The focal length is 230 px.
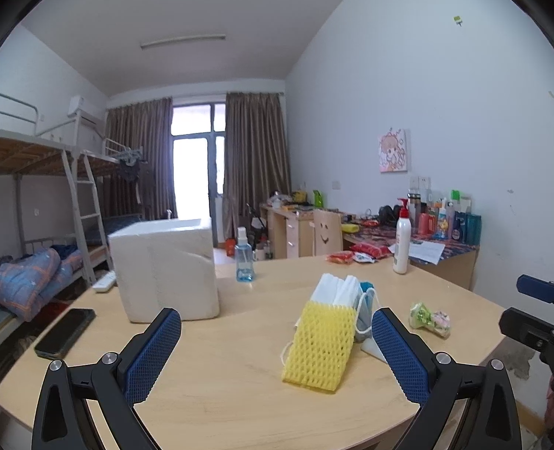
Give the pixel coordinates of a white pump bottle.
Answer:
(402, 244)

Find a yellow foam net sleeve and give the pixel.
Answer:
[320,346]

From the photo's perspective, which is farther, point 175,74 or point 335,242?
point 175,74

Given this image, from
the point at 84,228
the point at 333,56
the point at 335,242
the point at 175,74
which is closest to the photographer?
the point at 335,242

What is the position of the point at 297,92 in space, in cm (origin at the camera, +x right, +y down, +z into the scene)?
(32.2, -207.2, 309.8)

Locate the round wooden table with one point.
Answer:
(215,403)

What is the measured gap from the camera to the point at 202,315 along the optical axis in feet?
1.143

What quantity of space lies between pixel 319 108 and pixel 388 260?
2402 mm

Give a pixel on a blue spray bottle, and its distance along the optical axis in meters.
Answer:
[244, 257], 0.525 meters

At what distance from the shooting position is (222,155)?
12.303 feet

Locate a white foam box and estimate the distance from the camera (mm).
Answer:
[165, 272], 322 mm

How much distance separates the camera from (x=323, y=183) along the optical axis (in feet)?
8.525

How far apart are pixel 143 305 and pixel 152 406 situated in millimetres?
193

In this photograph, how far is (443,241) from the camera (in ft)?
2.748

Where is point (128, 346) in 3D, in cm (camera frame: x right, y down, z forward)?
(-5.8, 4.5, 6.4)

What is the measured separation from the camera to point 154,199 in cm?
338.9

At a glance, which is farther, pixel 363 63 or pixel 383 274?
pixel 363 63

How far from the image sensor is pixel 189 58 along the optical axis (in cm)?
257.5

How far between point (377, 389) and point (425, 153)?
4.486ft

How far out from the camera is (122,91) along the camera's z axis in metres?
2.924

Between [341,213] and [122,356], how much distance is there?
86.38 inches

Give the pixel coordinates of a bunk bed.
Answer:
(35, 192)

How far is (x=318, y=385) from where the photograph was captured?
0.193 metres
